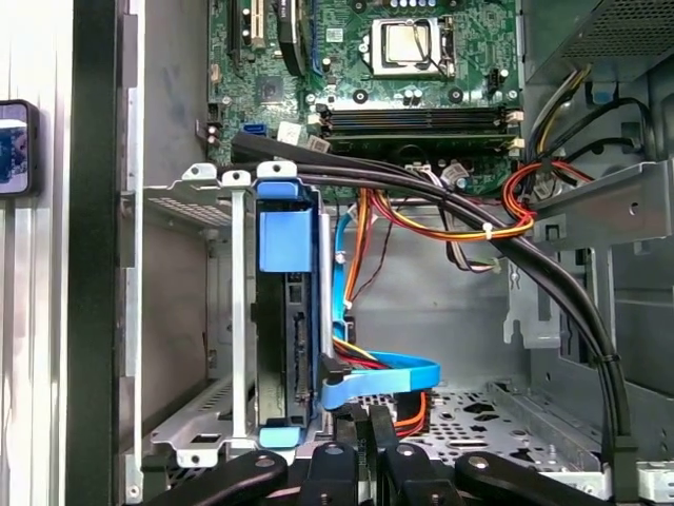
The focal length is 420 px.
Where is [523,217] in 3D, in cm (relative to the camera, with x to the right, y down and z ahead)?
(11.1, -2.4, 24.7)

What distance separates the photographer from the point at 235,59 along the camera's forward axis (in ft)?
1.07

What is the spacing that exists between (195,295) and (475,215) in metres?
0.20

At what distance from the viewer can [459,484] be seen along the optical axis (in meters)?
0.10

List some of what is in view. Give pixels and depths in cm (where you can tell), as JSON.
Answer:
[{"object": "disk", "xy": [286, 242], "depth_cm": 18.0}, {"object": "blue cable", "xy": [384, 376]}, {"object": "silver drive cage", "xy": [190, 199], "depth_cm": 21.2}]

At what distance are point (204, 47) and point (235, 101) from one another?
50 mm

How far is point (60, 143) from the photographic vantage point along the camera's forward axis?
1.126 ft

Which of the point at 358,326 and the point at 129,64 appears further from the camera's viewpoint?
the point at 358,326

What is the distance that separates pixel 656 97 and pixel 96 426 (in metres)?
0.43

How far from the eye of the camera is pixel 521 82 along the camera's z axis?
0.33 m

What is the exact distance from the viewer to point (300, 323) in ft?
0.60

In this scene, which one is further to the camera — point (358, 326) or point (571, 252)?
point (358, 326)

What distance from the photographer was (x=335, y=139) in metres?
0.29

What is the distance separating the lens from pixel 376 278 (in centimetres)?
33.5

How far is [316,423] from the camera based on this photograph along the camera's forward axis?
7.47 inches

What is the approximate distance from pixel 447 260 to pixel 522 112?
125mm

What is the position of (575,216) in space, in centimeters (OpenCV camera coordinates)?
(14.4, -2.5, 25.1)
